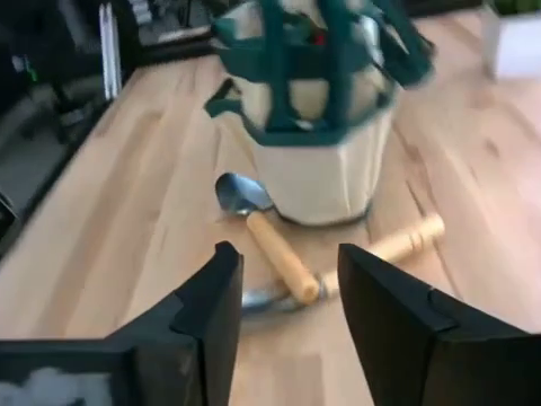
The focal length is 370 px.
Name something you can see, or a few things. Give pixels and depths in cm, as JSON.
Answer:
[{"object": "trowel", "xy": [264, 232], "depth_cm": 27.6}, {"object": "fork", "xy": [408, 240], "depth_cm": 25.0}]

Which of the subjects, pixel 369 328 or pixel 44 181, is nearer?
pixel 369 328

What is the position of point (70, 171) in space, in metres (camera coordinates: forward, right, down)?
(0.425, -0.234, -0.036)

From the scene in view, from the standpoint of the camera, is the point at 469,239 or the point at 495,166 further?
the point at 495,166

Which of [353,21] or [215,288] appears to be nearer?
[215,288]

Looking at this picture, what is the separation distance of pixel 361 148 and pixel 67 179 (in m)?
0.340

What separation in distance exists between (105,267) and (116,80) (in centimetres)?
39.9

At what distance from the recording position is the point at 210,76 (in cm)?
57.4

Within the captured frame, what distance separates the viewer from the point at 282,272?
0.818ft

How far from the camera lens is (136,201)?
0.360 m

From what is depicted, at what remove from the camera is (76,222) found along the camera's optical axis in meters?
0.350

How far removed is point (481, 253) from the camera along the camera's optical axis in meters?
0.253

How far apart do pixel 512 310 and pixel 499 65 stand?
0.303 m

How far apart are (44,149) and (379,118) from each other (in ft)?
8.522

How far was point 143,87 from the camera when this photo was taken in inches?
22.98

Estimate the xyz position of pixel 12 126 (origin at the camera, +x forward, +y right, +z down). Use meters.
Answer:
(2.661, -1.906, -0.563)

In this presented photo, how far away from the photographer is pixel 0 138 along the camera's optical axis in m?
2.555

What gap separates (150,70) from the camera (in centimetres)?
63.8
